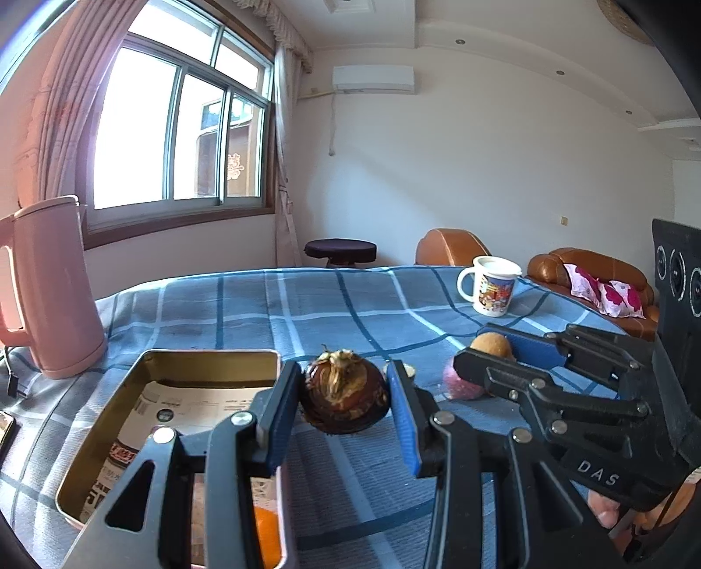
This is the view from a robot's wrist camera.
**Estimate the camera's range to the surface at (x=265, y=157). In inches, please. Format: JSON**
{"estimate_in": 80.5}

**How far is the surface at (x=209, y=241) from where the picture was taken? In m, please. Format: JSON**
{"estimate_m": 1.489}

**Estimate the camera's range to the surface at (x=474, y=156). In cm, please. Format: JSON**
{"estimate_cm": 204.1}

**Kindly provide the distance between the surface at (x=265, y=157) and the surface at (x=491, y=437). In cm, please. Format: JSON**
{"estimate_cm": 247.2}

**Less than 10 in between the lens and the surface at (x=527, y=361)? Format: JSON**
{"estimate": true}

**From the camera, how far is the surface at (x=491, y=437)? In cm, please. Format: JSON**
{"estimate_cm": 6.9}

